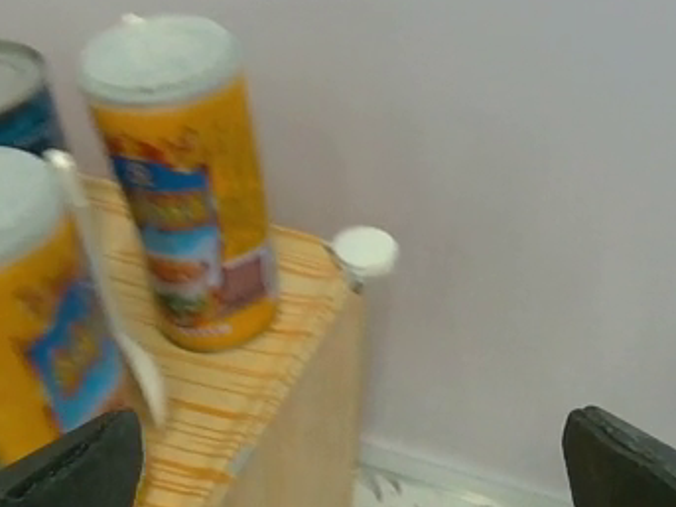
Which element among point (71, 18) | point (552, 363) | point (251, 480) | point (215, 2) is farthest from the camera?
point (552, 363)

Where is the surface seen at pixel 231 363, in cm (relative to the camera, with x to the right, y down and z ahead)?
(-5.2, 5.4, 37.4)

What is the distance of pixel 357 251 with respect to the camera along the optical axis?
43.4 centimetres

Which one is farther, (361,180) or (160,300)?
(361,180)

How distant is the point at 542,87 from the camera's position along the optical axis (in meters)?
0.48

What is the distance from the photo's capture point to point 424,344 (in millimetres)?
636

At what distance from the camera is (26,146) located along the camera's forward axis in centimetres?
36.1

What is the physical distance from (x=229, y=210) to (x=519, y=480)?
471 mm

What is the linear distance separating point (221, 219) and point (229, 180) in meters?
0.02

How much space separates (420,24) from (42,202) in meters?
0.31

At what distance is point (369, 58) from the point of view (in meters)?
0.51

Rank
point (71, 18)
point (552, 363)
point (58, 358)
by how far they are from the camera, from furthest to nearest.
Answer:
point (552, 363), point (71, 18), point (58, 358)

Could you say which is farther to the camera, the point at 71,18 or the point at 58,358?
the point at 71,18

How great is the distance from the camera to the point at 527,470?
68.6cm

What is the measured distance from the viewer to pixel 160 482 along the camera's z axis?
320 mm

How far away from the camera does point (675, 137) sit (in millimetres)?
473

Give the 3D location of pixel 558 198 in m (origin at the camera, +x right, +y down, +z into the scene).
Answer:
(0.149, -0.037, 0.521)

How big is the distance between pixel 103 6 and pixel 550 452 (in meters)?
0.50

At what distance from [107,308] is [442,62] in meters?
0.29

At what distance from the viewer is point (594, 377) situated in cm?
60.0

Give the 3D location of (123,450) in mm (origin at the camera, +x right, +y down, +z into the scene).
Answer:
(-39, 36, 139)

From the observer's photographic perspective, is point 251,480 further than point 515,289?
No

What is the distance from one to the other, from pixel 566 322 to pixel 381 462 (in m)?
0.24
